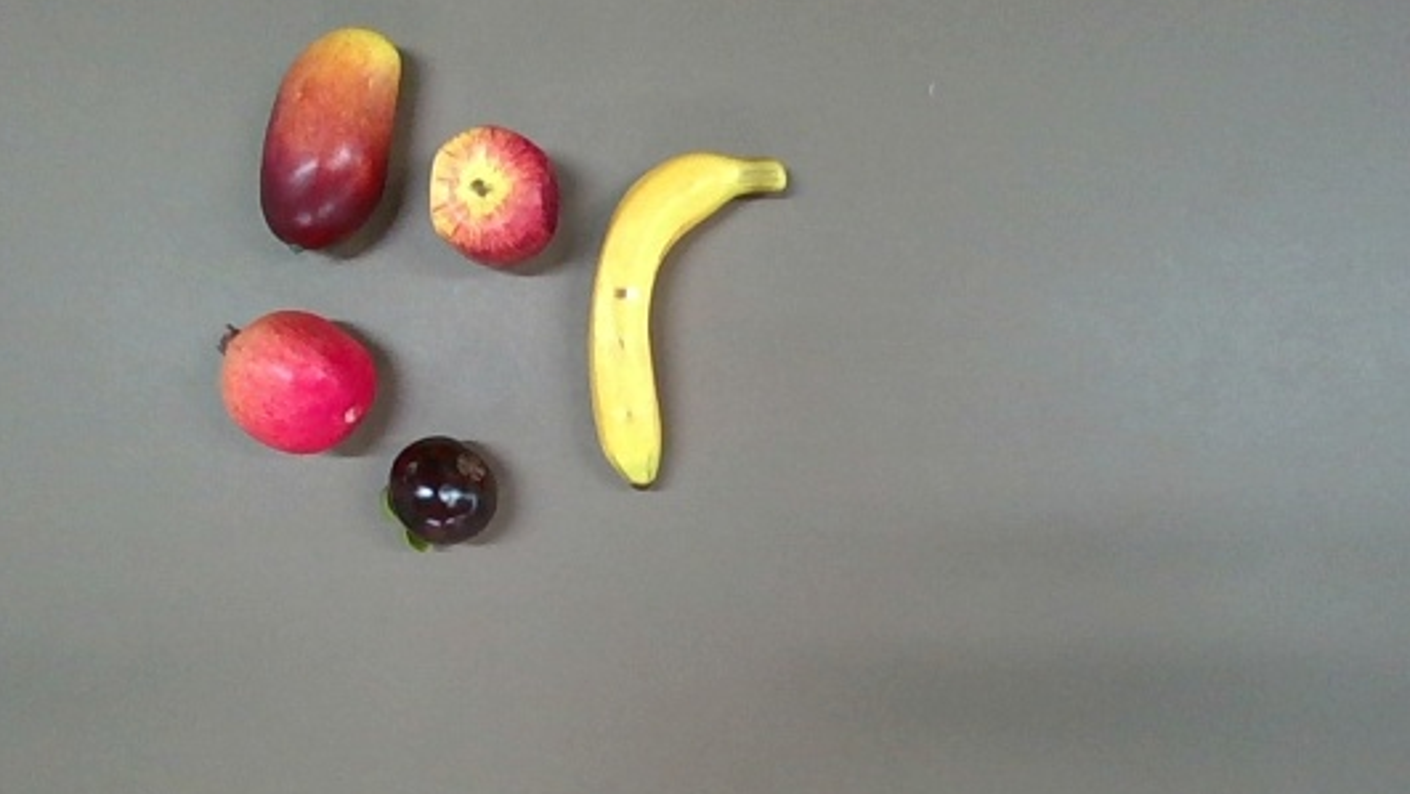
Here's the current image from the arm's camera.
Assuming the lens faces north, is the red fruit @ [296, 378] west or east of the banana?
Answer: west
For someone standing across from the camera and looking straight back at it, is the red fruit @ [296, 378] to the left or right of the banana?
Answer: right
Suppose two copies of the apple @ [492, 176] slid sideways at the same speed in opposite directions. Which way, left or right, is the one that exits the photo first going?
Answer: left
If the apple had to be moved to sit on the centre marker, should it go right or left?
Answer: right
